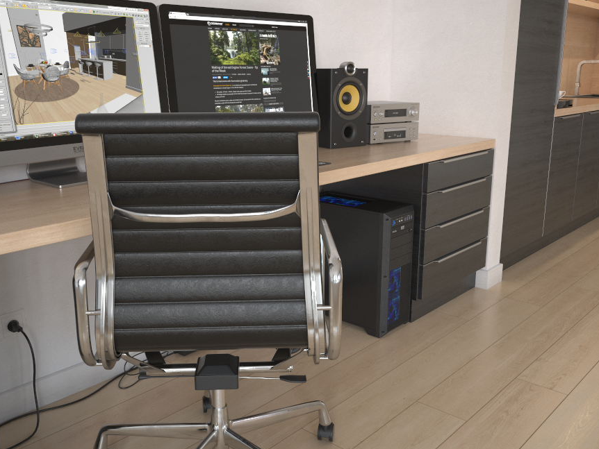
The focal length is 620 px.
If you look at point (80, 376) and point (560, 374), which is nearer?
point (80, 376)

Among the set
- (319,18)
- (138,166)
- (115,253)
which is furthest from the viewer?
(319,18)

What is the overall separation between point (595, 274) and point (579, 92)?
2757 millimetres

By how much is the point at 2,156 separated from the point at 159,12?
2.40ft

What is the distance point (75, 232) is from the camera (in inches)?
53.3

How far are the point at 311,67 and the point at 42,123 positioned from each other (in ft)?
3.83

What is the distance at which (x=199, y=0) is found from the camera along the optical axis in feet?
7.33

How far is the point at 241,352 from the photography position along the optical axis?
2397 mm

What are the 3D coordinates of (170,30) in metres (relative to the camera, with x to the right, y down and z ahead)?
(-0.43, -0.65, 2.04)

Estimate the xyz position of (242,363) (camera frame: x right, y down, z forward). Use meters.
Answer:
(-0.15, 0.36, 1.60)

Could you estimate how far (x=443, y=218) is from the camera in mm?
2671

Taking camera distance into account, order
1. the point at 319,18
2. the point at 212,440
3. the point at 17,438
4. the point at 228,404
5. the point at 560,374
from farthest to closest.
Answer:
1. the point at 319,18
2. the point at 560,374
3. the point at 228,404
4. the point at 17,438
5. the point at 212,440

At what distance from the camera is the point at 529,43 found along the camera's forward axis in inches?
120

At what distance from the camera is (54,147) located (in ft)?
5.64

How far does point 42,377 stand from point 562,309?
7.25 feet

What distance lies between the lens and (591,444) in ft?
6.00

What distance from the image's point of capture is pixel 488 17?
2.86 metres

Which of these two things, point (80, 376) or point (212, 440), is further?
point (80, 376)

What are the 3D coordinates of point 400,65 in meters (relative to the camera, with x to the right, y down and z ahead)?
(0.52, -0.82, 3.20)

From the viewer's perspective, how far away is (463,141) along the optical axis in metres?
2.82

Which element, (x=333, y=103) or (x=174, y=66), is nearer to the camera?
(x=174, y=66)

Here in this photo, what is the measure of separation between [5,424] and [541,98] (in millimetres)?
2899

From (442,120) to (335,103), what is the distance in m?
0.81
